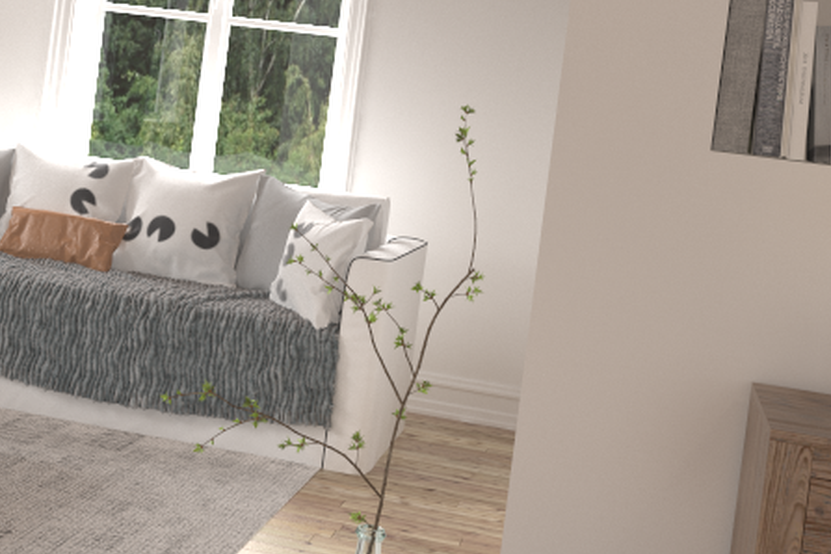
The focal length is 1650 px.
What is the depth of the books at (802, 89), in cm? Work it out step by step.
Edge pixels: (807, 0), (793, 160)
Actual size ≈ 24.6 cm
Apparent size = √((807 - 793)² + (160 - 0)²) = 161 px
Depth = focal length × actual size / apparent size = 1650 × 24.6 / 161 = 252.1 cm
